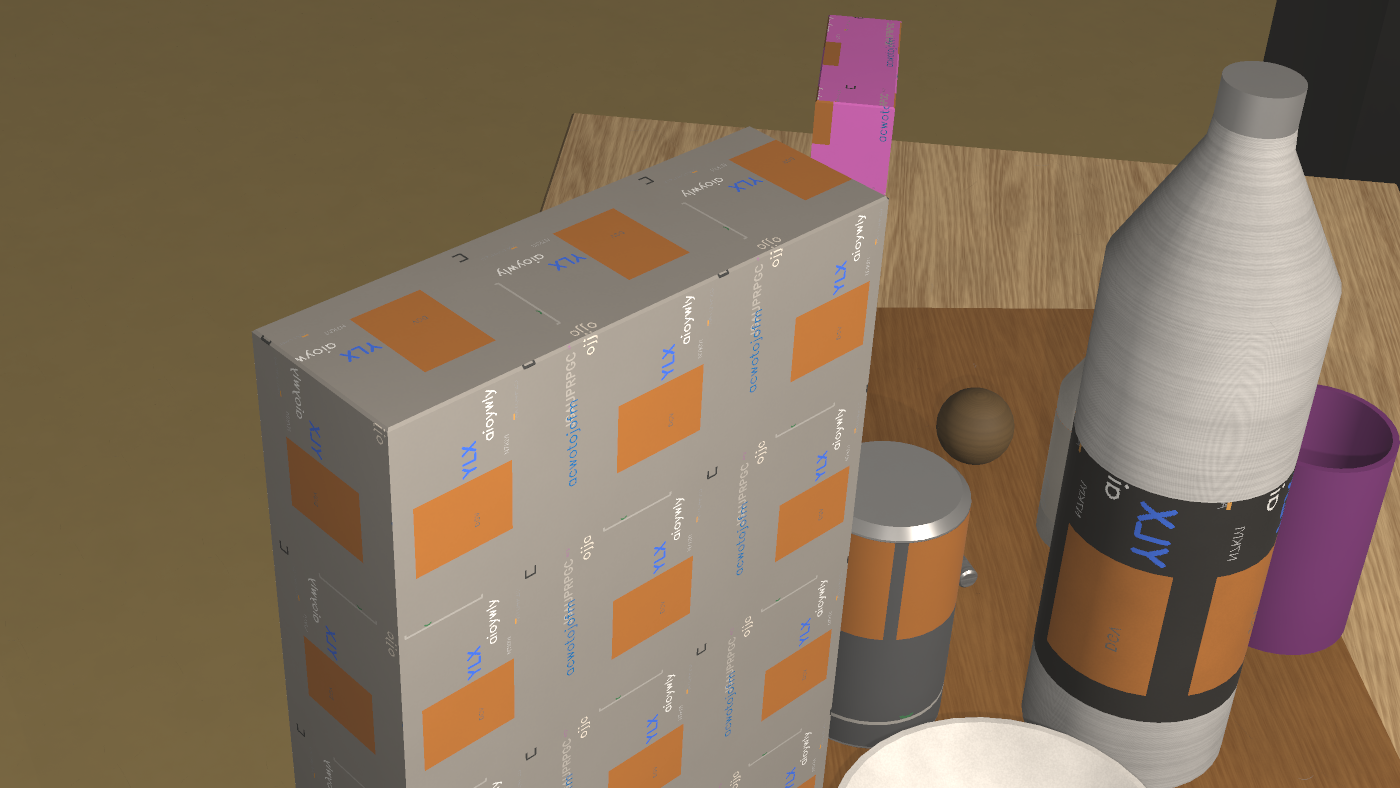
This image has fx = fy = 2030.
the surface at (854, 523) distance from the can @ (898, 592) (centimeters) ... 3.6
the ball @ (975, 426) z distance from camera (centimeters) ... 102.0
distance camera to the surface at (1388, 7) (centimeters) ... 255.8
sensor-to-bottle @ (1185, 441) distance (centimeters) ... 75.8
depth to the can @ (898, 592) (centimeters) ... 81.8
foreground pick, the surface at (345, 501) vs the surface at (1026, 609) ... surface at (345, 501)
